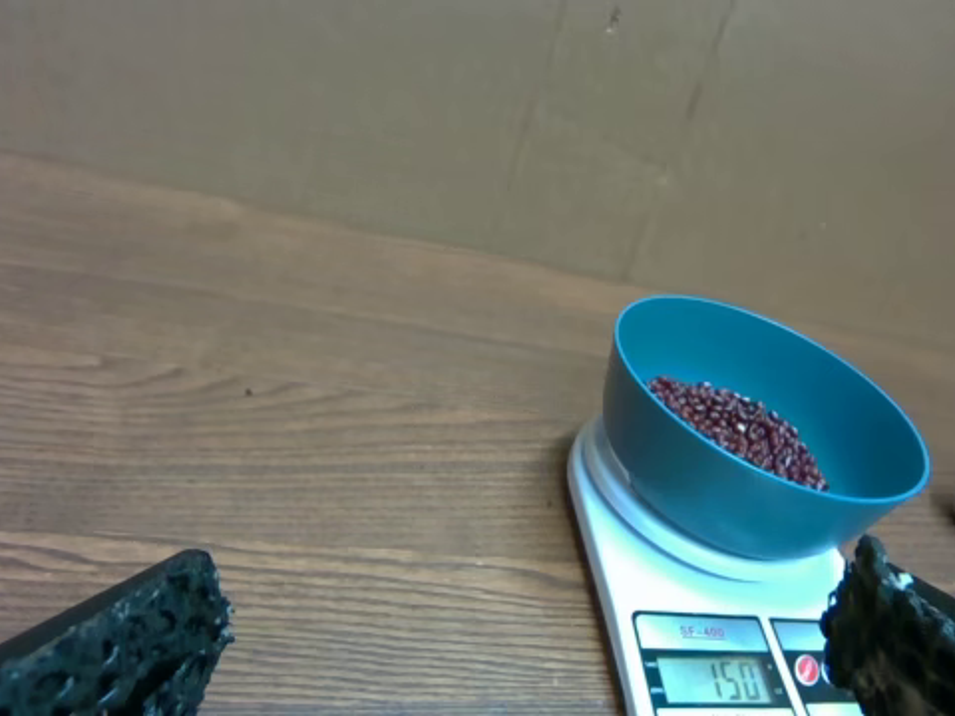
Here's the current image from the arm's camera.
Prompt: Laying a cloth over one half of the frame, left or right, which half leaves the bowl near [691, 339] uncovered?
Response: left

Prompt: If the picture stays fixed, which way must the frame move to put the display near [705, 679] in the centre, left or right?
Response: right

